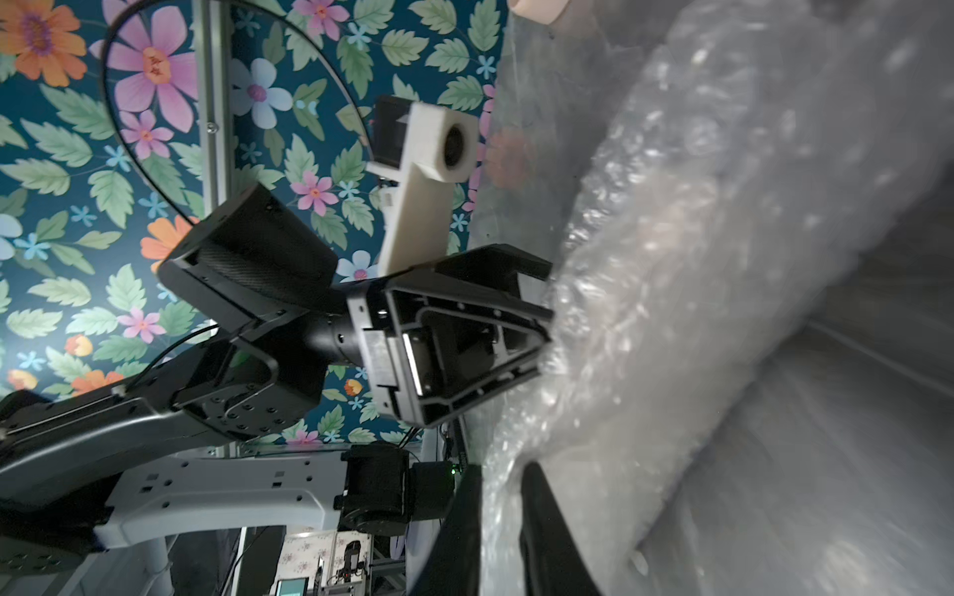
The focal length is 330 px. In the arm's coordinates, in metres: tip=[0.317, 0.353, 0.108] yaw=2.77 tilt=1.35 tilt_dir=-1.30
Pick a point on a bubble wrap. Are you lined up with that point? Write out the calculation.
Bubble wrap: pixel (756, 79)
Where the gripper would land, going straight down: (731, 478)
Offset right in the picture ≈ 0.081 m
Offset up in the picture ≈ 0.060 m
Picture right, in the arm's axes = (cos(yaw), sin(yaw)) = (cos(2.77), sin(2.77)) = (-0.932, 0.363)
Picture up, in the arm's axes = (-sin(yaw), cos(yaw)) = (-0.363, -0.932)
Move = offset right * picture right + offset up * picture up = 0.081 * (-0.932, 0.363) + 0.060 * (-0.363, -0.932) = (-0.097, -0.027) m
Goal = tip + move = (0.317, 0.353) + (-0.097, -0.027) = (0.220, 0.326) m
Length of the move = sqrt((-0.097)^2 + (-0.027)^2) = 0.101 m
Lined up (within 0.02 m)? 0.101 >= 0.02, so no
